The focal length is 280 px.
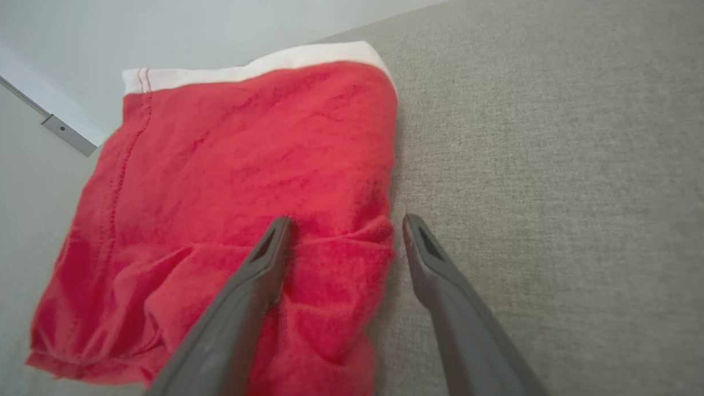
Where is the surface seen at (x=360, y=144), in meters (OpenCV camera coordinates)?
(0.004, -0.023, 0.122)

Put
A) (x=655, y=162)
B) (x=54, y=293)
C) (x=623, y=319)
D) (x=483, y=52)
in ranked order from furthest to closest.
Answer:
(x=483, y=52) > (x=54, y=293) > (x=655, y=162) > (x=623, y=319)

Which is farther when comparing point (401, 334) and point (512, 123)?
point (512, 123)

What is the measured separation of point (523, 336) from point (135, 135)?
20.1cm

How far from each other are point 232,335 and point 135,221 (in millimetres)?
104

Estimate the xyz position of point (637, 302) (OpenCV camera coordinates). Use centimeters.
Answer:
(8.5, 3.1, 7.5)

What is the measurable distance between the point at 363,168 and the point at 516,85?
10.3 cm

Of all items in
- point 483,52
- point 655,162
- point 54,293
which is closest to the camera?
point 655,162

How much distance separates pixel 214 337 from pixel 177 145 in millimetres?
117

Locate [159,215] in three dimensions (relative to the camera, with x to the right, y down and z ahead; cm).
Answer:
(-9.1, 0.8, 13.1)

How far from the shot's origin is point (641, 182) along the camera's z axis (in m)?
0.094

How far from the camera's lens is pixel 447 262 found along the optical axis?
3.30 inches

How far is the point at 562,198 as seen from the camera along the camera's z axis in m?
0.102

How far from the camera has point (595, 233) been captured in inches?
3.57

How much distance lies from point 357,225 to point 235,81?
115 millimetres

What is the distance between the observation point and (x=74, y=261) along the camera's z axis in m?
0.127

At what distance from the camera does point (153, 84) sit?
16.7 centimetres

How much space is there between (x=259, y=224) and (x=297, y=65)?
0.296 feet

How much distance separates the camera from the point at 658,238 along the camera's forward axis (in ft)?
0.270

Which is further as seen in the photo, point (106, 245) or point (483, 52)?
point (483, 52)

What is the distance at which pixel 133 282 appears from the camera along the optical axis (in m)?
0.114

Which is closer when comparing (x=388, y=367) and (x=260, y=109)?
(x=388, y=367)

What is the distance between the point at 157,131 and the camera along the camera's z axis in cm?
15.1
